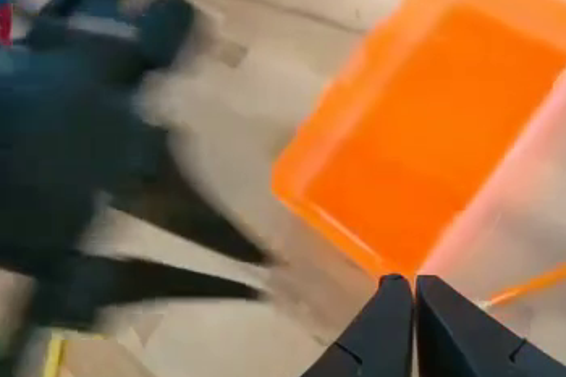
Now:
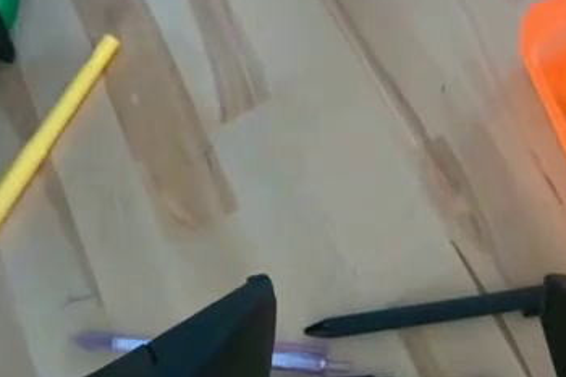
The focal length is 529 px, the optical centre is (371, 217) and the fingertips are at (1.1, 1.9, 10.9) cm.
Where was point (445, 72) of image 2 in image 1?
[261, 231]
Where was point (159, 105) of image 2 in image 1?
[102, 361]
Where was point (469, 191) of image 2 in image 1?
[306, 298]
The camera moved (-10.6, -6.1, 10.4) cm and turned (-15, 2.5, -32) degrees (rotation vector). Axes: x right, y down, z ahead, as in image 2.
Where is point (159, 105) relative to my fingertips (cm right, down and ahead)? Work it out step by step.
Same point in image 1: (102, 361)
Lens distortion: small
Corrected for the turn = (102, 361) rotated by (15, -2.5, 32) degrees = (74, 55)
Shift in x = 74 − 159 = -85 px
Pixels from centre = 74 − 371 = -297 px
Depth = (focal length × move right − pixels from centre × move ahead) / shift = (529 × (-10.6) − (-297) × 10.4) / (-85) = (-5607.4 − (-3088.8)) / (-85) = -2518.6 / (-85) = 29.6 cm
Right of the camera = (x − centre x) × depth / focal length = (159 − 371) × 29.6 / 529 = -11.9 cm
Down from the camera = (y − centre y) × depth / focal length = (105 − 217) × 29.6 / 529 = -6.3 cm
Offset = (right, down, depth) − fingertips = (-11.9, -6.3, 29.6) − (1.1, 1.9, 10.9) = (-13.0, -8.2, 18.7) cm
Between the fingers? no
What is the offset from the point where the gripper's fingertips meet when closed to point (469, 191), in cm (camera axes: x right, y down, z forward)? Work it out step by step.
Same point in image 1: (306, 298)
Lens distortion: small
Corrected for the turn = (306, 298) rotated by (15, -2.5, 32) degrees = (288, 112)
Shift in x = 288 − 469 = -181 px
Pixels from centre = 288 − 371 = -83 px
Depth = (focal length × move right − pixels from centre × move ahead) / shift = (529 × (-10.6) − (-83) × 10.4) / (-181) = (-5607.4 − (-863.2)) / (-181) = -4744.2 / (-181) = 26.2 cm
Right of the camera = (x − centre x) × depth / focal length = (469 − 371) × 26.2 / 529 = 4.9 cm
Down from the camera = (y − centre y) × depth / focal length = (191 − 217) × 26.2 / 529 = -1.3 cm
Offset = (right, down, depth) − fingertips = (4.9, -1.3, 26.2) − (1.1, 1.9, 10.9) = (3.8, -3.2, 15.3) cm
Between the fingers? no
